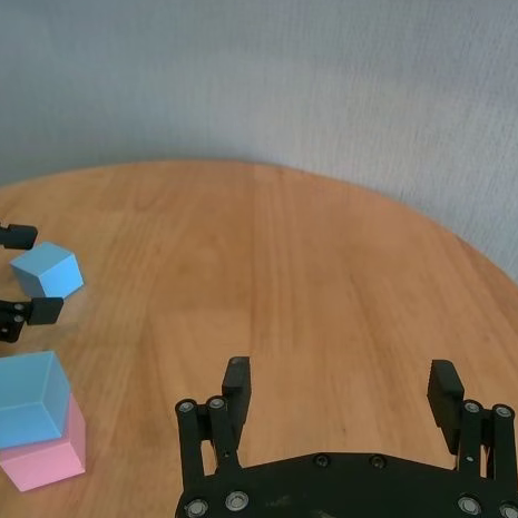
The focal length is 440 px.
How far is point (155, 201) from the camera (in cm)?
43.9
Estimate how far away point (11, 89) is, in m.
0.63
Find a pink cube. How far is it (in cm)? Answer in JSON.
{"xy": [36, 465], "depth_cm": 20.8}
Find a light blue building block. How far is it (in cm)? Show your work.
Location: (18, 403)
Opposite edges: (11, 357), (24, 444)
Span in the image = √((24 - 11)² + (444 - 357)²) = 88 px
Actual span ≈ 4.1 cm
Distance = focal length × actual span / span in the image = 440 × 4.1 / 88 = 20.5 cm
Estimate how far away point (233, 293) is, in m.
0.34
